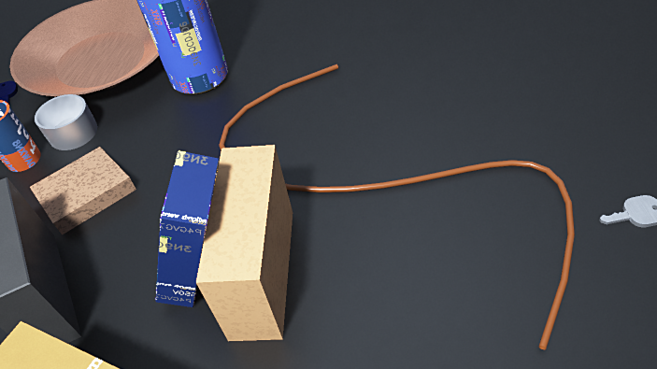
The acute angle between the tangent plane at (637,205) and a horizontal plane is 0°.
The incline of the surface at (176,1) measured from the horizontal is 90°.
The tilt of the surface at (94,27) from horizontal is 28°.
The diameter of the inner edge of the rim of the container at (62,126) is 1.5in.
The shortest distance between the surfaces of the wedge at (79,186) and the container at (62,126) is 0.5in.
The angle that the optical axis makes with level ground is 48°.
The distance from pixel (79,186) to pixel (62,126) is 2.3in.
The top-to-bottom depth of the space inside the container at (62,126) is 0.9in.
